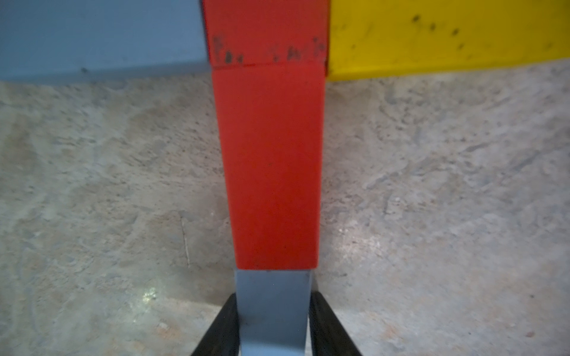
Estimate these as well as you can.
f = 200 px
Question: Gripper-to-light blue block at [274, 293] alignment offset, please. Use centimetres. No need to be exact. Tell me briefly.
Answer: 0 cm to the left and 2 cm up.

